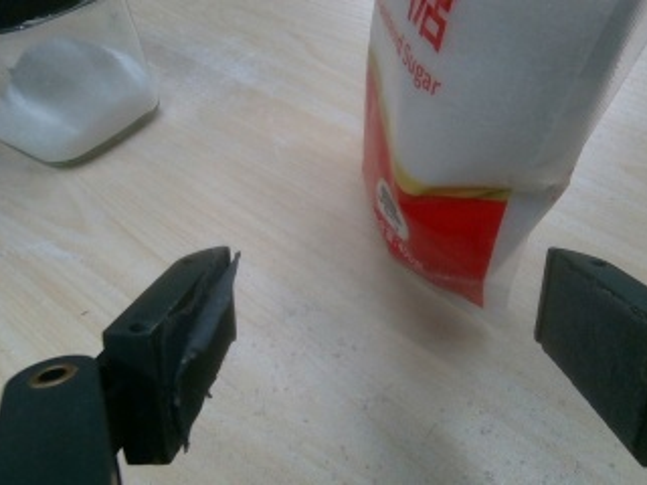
the spot at (132, 71) range from camera (centimeters): 22.5
distant one of the spot at (627, 318), the spot at (130, 172): spot at (130, 172)
the spot at (237, 453) z-depth (centimeters): 13.7
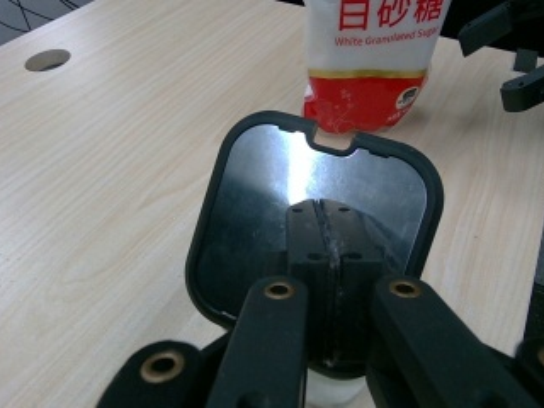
the spot at (136, 147) range from camera (centimeters): 32.3
distant one of the spot at (368, 293), the spot at (517, 140): spot at (517, 140)
the spot at (296, 170) z-depth (centimeters): 12.5
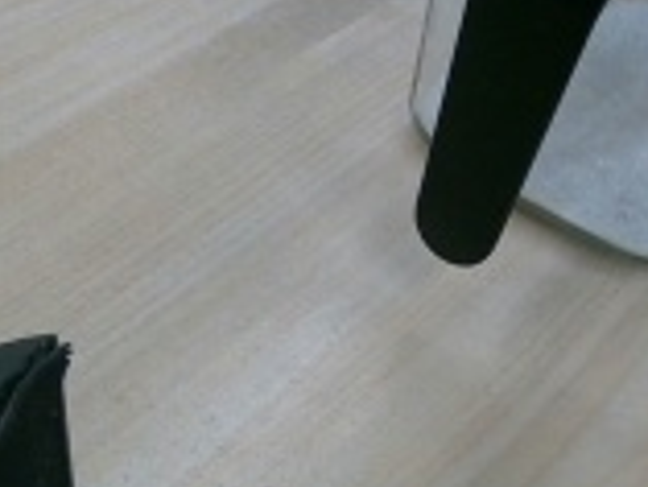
the spot at (92, 356) range from camera (centimeters): 15.9
distant one of the spot at (398, 439), the spot at (286, 187): spot at (286, 187)
the spot at (200, 328) z-depth (centimeters): 16.5
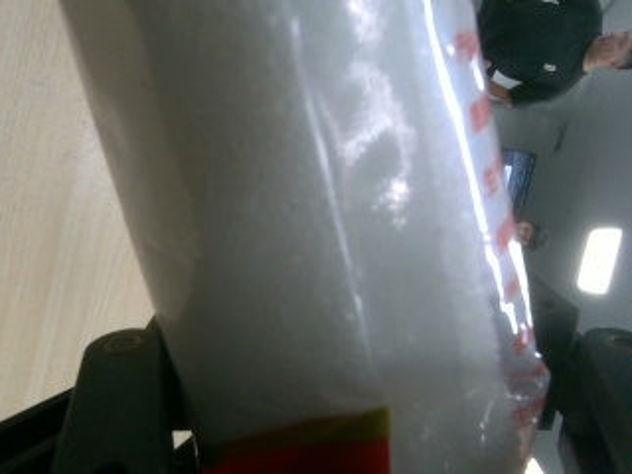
the spot at (561, 186) range from camera (centimeters): 254.3
distant one of the spot at (548, 206), the spot at (257, 401): spot at (548, 206)
the spot at (504, 236) z-depth (centimeters): 6.6
